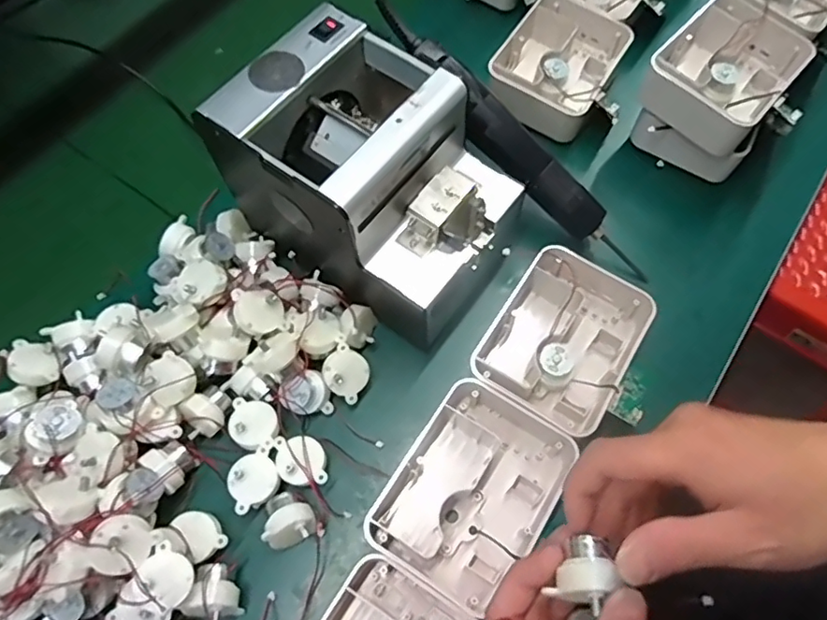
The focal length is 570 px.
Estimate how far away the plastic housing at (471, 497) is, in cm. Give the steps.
Opposite edges: (529, 410), (419, 576)
Real size ~ 13.4 cm
Apparent size = sqrt((529 - 419)**2 + (576 - 410)**2) = 199 px
Depth = focal length * real size / apparent size = 570 * 13.4 / 199 = 38.4 cm
